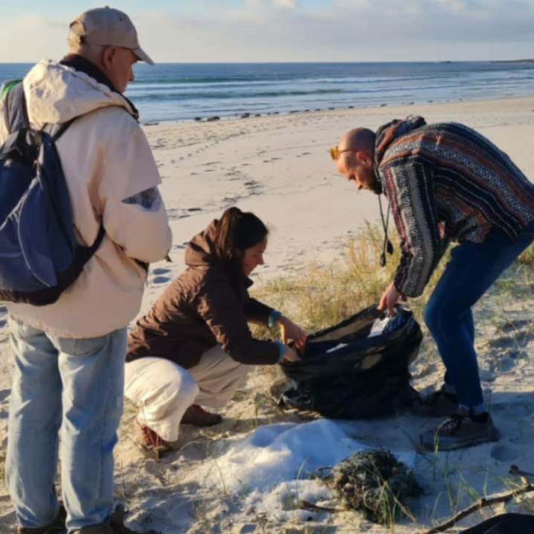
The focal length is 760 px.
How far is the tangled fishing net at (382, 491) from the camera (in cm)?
295.9
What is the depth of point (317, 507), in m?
2.936
